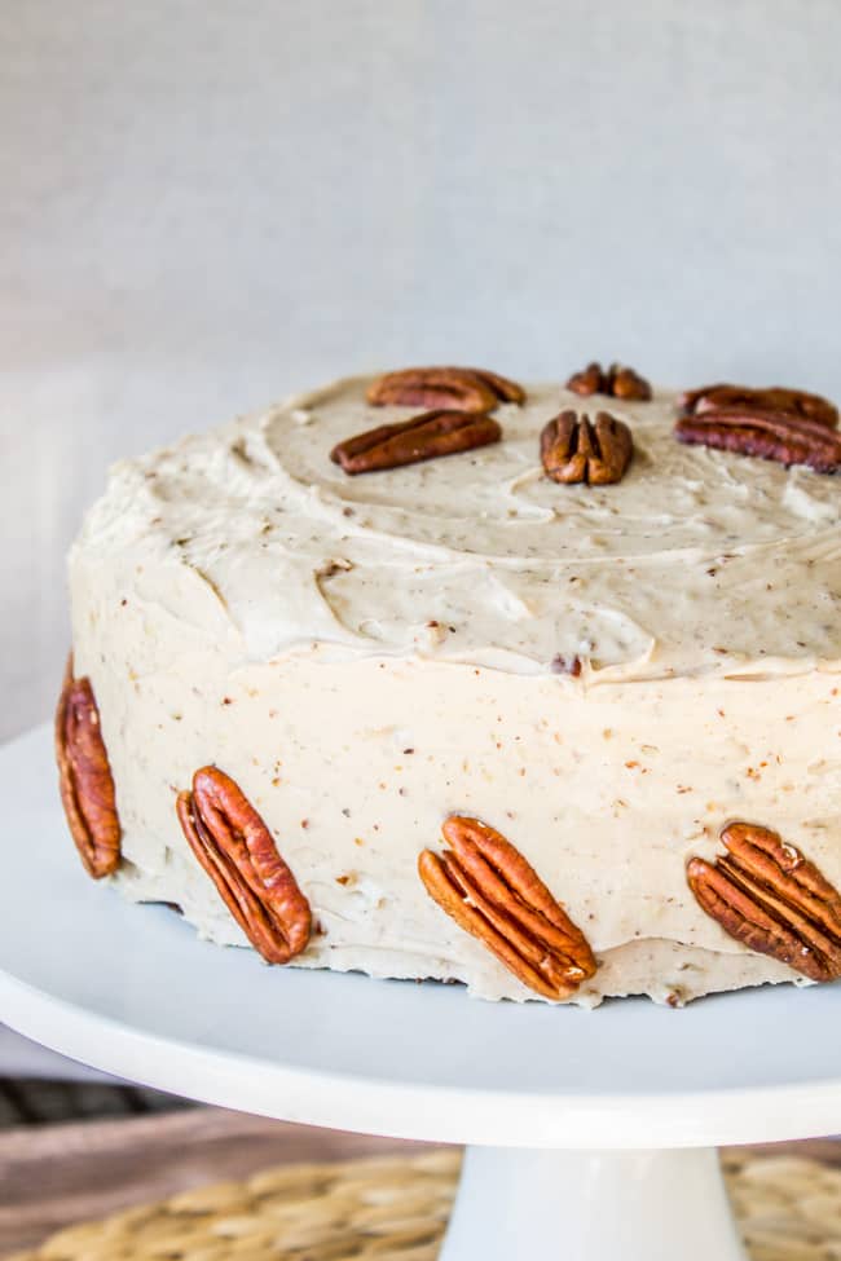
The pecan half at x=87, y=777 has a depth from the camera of 38.3 cm.
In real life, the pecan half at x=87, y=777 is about 3.3 cm long.
